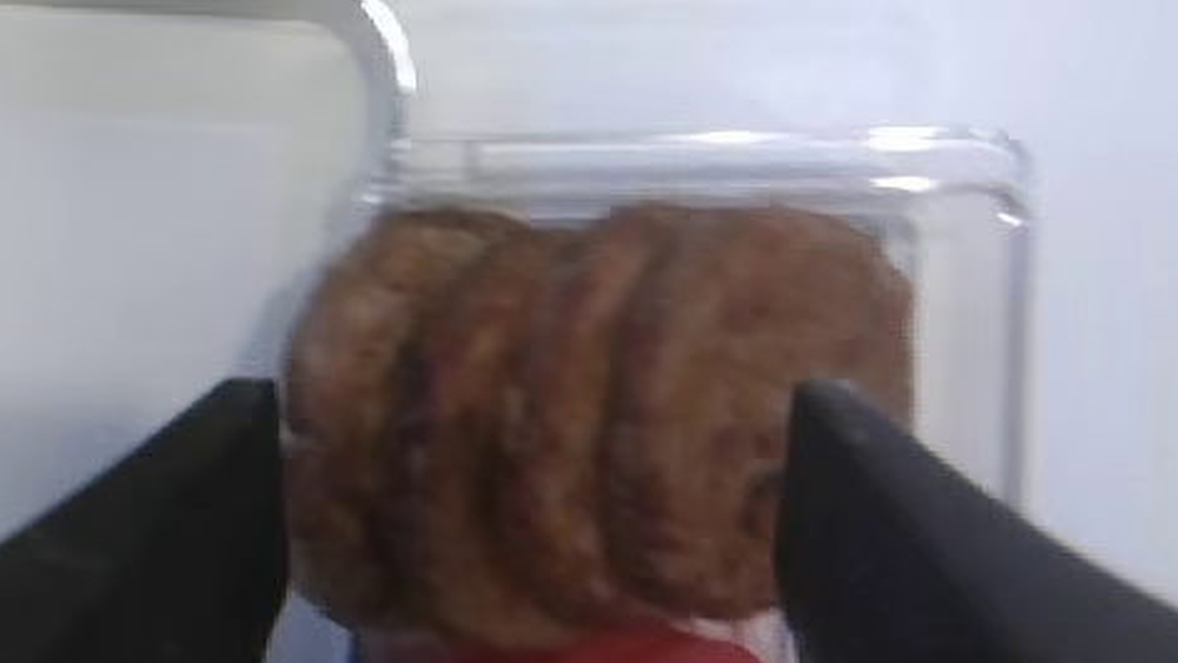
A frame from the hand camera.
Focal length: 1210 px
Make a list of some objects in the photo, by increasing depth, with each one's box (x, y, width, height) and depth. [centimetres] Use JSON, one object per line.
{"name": "brown burger patty", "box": [286, 209, 239, 417], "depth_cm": 22.0}
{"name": "brown burger patty", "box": [391, 232, 179, 416], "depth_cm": 22.5}
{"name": "brown burger patty", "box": [496, 204, 191, 422], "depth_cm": 22.6}
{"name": "brown burger patty", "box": [603, 207, 309, 411], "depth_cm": 23.8}

